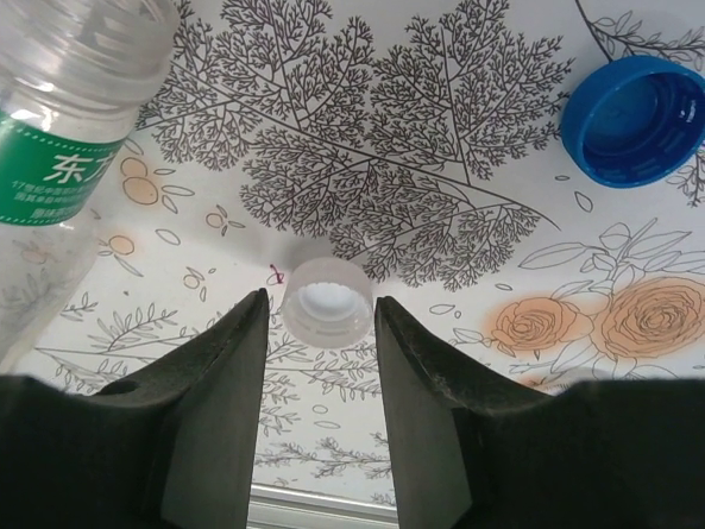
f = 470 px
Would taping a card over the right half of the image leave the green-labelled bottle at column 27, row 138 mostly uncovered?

yes

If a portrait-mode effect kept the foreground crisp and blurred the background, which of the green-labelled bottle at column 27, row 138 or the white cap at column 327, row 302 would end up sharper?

the green-labelled bottle

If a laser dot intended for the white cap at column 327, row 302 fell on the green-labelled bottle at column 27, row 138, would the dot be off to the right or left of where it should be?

left

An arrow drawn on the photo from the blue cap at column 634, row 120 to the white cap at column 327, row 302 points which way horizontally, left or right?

left

